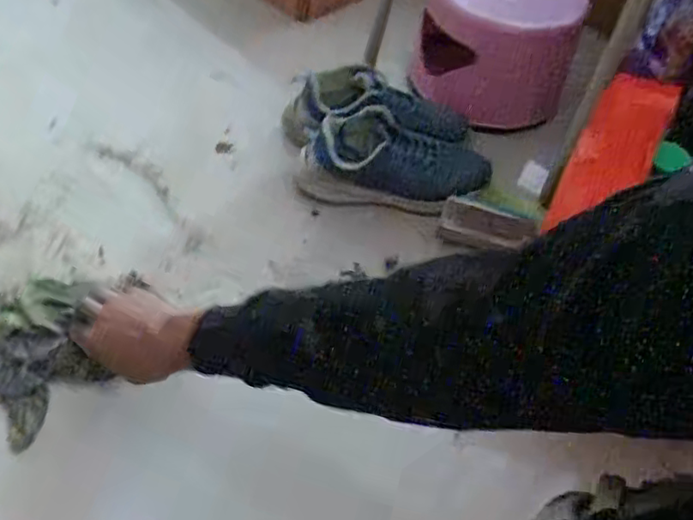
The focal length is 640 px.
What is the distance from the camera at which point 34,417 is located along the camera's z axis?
0.651 m

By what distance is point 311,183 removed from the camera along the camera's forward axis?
83.3 cm

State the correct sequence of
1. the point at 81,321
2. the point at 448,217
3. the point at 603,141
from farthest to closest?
1. the point at 448,217
2. the point at 81,321
3. the point at 603,141

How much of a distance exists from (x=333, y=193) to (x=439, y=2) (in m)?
0.356

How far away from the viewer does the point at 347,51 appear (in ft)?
4.044

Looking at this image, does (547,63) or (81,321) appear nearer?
(81,321)

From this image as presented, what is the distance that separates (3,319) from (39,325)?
3.8 centimetres

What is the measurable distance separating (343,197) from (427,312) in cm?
48.2

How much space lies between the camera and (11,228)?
0.794 metres

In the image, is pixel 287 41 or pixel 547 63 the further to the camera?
pixel 287 41

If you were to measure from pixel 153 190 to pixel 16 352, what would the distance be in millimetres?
261

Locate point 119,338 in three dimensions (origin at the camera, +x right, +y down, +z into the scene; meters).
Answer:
(-0.214, 0.074, 0.615)

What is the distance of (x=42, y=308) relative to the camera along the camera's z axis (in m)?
0.706

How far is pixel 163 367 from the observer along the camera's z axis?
630 millimetres

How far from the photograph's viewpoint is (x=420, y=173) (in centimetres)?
83.0

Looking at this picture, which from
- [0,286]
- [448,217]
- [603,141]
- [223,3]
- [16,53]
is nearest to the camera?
[603,141]

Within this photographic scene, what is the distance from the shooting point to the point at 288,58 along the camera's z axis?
1254 millimetres

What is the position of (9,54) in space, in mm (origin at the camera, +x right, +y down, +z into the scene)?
(-500, -305, 965)

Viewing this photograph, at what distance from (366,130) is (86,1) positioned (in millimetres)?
538

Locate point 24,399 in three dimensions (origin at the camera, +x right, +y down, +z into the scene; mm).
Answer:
(-331, 143, 675)

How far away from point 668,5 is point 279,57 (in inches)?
28.19

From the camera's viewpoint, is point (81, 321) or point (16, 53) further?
point (16, 53)

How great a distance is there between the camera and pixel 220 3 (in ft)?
3.910
